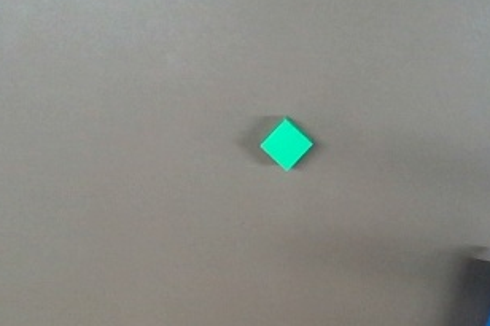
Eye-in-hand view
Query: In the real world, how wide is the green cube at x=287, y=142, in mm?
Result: 37 mm
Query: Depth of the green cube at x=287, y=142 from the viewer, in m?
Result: 0.570 m
